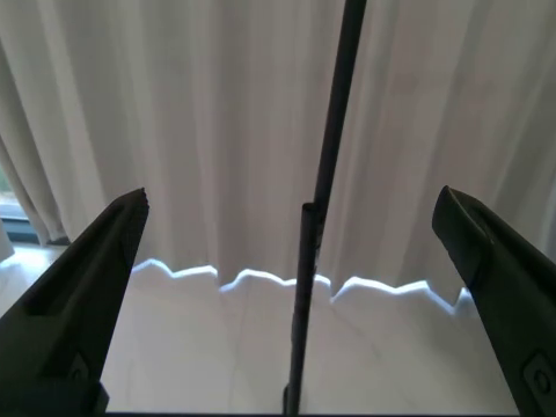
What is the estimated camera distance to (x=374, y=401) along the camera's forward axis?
1061mm

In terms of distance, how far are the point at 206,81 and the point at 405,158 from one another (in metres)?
0.619

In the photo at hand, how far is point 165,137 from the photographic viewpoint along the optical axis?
112.8cm

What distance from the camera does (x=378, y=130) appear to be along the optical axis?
3.606 feet

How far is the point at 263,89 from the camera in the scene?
1.058 meters

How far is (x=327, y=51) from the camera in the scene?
3.203ft

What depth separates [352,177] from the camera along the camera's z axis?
1.153 m

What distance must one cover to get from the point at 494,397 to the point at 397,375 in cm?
26.8

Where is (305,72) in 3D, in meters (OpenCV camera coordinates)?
(0.072, -0.365, 1.012)

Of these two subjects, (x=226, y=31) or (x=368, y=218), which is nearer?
(x=226, y=31)

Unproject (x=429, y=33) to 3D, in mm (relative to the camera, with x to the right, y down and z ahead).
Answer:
(375, -437, 947)

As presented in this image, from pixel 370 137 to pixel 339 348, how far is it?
0.663m

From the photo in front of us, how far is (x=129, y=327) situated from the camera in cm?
120.3

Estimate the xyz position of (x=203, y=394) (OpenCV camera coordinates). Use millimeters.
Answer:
(-210, 521, 1038)

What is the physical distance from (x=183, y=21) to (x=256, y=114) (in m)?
0.311

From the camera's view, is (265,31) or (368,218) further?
(368,218)

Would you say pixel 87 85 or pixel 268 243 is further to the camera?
pixel 268 243

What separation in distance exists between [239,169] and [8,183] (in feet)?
2.608

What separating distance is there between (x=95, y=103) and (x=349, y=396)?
1115mm

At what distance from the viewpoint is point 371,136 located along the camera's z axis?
110.2cm

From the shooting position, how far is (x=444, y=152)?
111.7cm
